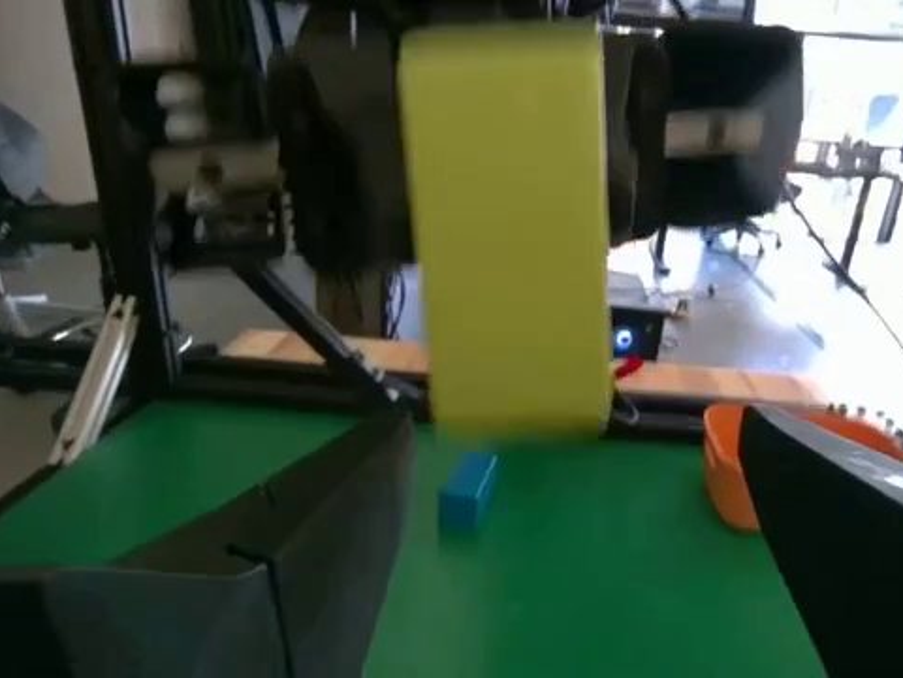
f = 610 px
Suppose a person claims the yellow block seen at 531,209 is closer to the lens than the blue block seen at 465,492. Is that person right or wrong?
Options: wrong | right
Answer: right
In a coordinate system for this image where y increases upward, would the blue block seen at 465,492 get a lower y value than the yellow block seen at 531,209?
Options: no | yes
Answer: yes
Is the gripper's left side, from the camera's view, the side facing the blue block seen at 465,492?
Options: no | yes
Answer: yes
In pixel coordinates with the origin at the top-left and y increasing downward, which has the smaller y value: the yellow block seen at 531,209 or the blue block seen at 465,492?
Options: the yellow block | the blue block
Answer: the yellow block
